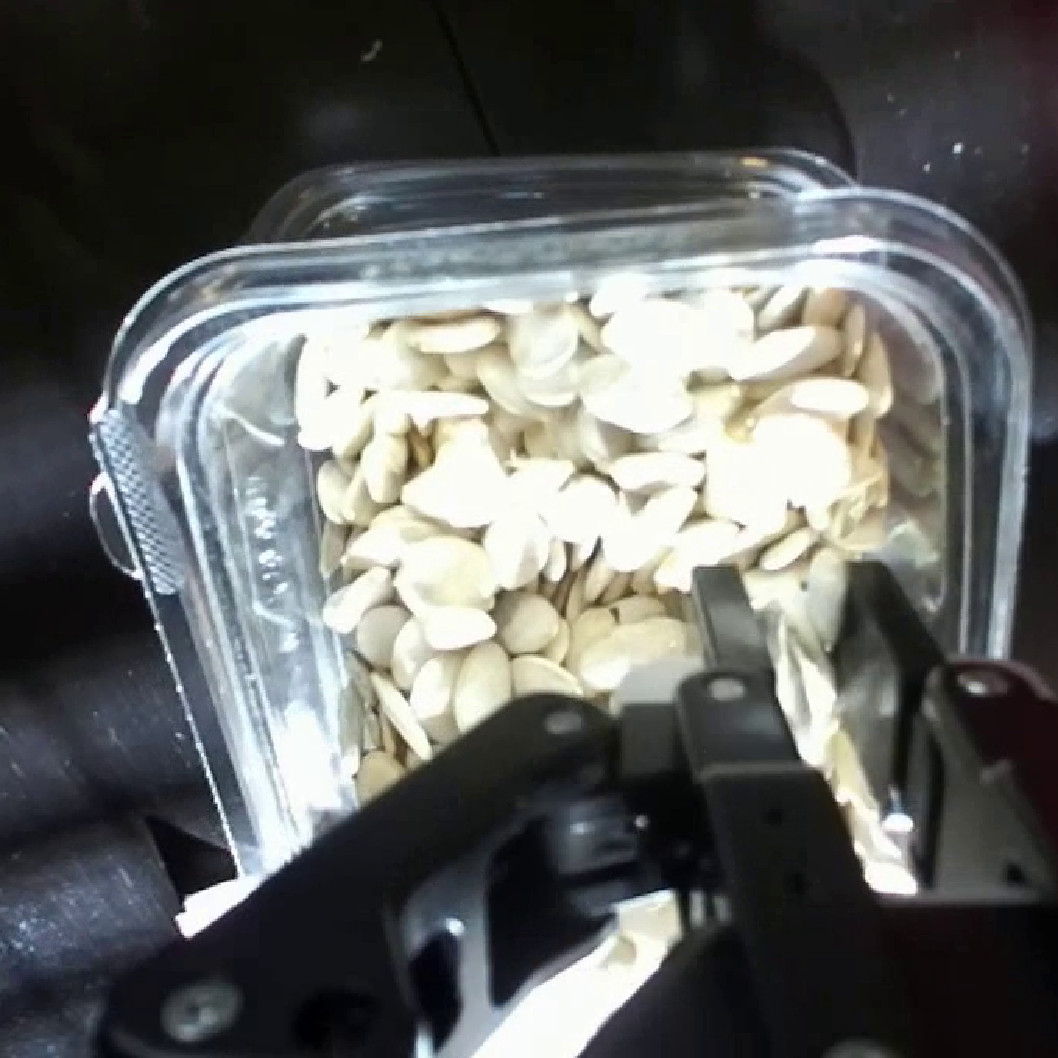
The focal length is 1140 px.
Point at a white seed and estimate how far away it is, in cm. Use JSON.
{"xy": [365, 592], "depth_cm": 22.2}
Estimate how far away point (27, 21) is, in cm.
20.7
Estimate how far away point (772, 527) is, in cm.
21.0
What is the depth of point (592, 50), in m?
0.213
